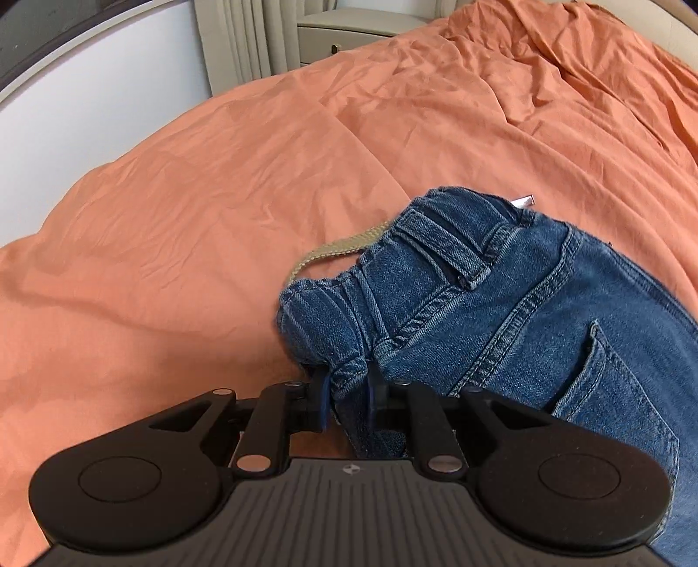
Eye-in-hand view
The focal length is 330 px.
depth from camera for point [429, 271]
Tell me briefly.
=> 156 mm, roughly.
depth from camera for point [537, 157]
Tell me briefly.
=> 236 mm, roughly.
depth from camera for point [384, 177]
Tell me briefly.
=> 215 mm, roughly.
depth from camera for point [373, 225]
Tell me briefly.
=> 191 mm, roughly.
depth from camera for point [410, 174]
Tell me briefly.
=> 220 mm, roughly.
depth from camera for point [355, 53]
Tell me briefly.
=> 390 mm, roughly.
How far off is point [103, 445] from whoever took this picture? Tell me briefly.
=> Roughly 54 mm from the viewpoint.
